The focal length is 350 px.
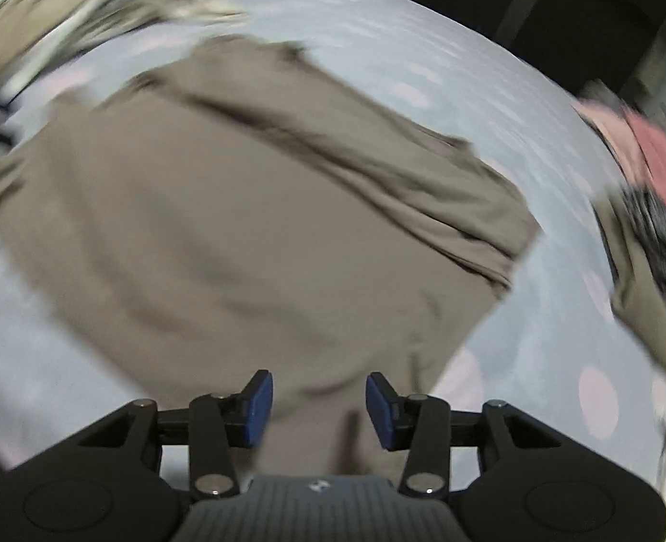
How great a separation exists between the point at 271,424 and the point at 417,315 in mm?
121

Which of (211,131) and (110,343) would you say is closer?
(110,343)

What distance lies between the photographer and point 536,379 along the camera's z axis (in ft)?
0.785

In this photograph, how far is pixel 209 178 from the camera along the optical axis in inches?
9.90

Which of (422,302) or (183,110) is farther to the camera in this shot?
(183,110)

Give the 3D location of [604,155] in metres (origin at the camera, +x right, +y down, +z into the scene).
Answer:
(0.778, -0.344, 0.774)

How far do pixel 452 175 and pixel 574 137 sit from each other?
2.215ft

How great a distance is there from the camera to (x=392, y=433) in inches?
3.50

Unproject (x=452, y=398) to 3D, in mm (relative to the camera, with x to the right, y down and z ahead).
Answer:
(77, 80, 210)

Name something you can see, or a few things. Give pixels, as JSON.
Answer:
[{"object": "creased band", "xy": [374, 172]}]

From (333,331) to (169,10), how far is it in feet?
1.828

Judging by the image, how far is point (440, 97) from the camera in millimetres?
499

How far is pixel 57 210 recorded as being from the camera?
0.199 metres

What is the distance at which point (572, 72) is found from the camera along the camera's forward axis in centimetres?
170.7

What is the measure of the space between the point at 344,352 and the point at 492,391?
0.363 feet

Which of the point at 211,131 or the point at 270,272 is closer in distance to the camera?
the point at 270,272

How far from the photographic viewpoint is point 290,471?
0.520ft

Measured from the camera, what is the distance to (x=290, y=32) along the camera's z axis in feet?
1.628
